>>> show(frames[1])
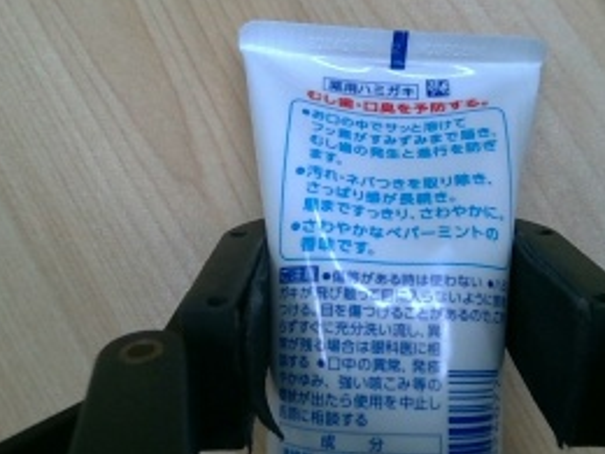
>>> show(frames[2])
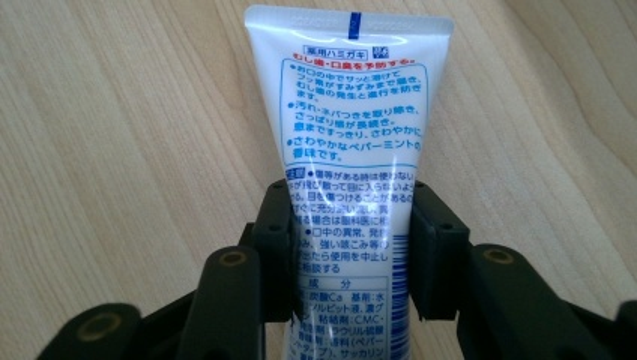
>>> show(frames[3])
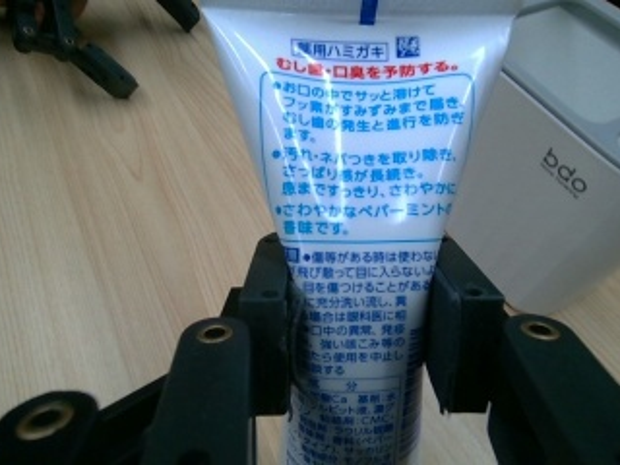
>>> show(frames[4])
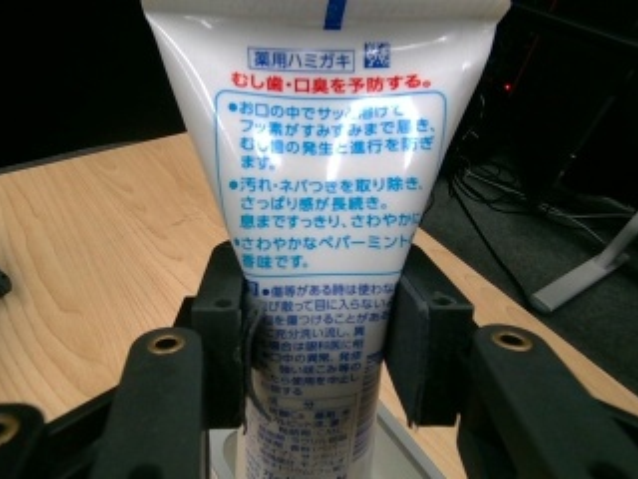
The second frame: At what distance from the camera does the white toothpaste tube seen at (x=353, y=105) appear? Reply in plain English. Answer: 3.0 in or so.
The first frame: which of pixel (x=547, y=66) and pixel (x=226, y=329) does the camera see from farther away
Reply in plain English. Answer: Pixel (x=547, y=66) sits farther back.
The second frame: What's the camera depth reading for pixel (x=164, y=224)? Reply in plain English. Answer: It's about 4.6 in away.
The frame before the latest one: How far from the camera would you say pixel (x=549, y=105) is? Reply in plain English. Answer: Pixel (x=549, y=105) sits about 6.0 in away.
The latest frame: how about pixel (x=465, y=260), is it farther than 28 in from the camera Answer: Yep.
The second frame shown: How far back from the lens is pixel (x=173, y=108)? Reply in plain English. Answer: It's roughly 4.6 in from the lens.
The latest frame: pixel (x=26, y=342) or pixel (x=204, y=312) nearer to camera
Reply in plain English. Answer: Pixel (x=204, y=312), I think.
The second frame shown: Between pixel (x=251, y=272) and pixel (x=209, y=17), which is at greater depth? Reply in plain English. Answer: The farther one is pixel (x=209, y=17).
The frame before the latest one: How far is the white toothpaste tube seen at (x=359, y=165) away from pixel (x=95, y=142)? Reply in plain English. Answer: It's about 10.6 in.
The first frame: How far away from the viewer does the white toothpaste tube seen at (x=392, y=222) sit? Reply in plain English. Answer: 3.1 in.
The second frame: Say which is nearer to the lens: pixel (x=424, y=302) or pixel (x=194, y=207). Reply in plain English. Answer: The nearer one is pixel (x=424, y=302).
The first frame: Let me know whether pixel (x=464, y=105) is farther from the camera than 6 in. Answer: Nope.
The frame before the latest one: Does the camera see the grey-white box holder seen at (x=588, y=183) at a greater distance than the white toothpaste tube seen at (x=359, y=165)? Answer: Yep.
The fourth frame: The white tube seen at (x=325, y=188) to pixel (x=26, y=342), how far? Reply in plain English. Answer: About 12.9 in apart.
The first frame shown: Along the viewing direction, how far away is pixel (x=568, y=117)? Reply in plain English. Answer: I'd say 4.2 in.
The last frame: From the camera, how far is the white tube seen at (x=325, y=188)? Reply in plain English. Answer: The depth is 3.0 in.
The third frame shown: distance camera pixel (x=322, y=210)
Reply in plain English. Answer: 3.1 in.
